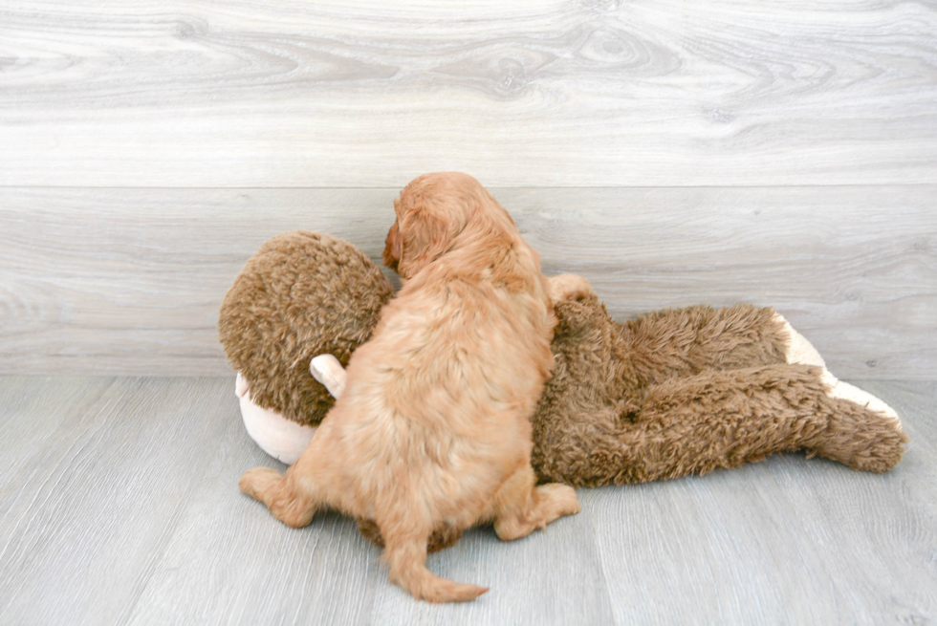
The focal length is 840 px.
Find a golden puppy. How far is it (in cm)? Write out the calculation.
Pixel: (438, 391)
Endpoints: (392, 580), (490, 196)
Size in pixels = √((490 − 392)² + (580 − 196)²) = 396 px
True size ≈ 30.0 cm
Depth = focal length × true size ÷ size in pixels = 840 × 30.0 ÷ 396 = 63.6 cm
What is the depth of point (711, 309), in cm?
82.2
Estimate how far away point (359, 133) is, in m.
0.773
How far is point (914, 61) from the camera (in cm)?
75.9
